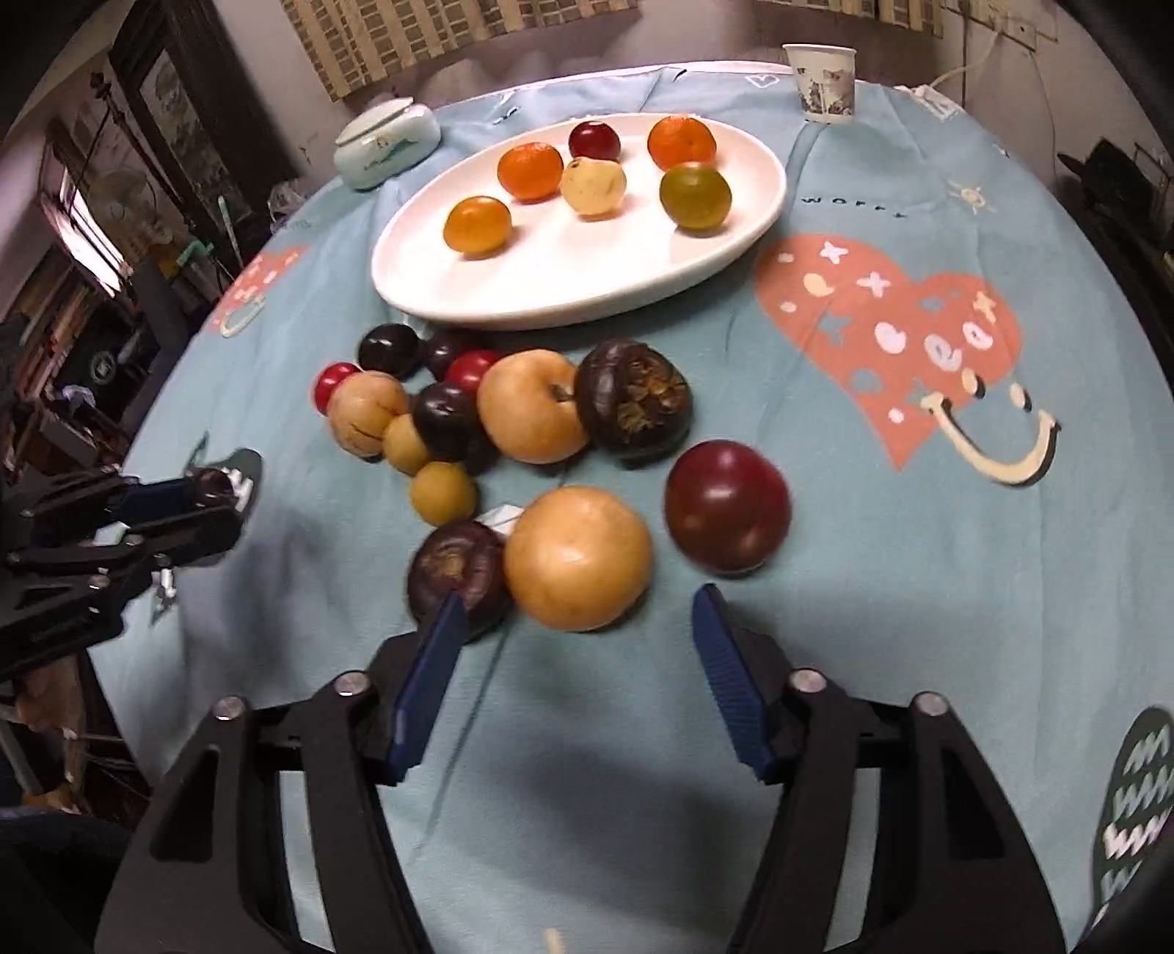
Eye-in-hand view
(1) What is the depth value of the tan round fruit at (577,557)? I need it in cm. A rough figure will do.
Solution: 12 cm
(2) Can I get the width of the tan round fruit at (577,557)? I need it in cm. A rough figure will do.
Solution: 4 cm
